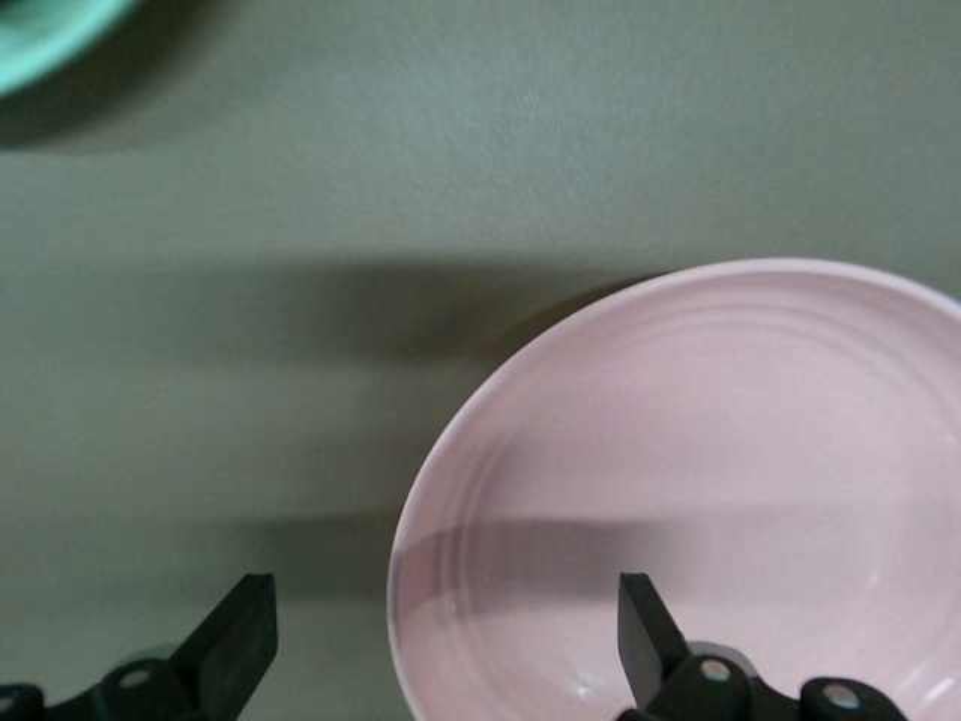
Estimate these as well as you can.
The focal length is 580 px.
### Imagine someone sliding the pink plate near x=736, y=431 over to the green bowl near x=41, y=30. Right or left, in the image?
left

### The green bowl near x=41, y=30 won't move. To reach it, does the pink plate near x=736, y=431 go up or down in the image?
up

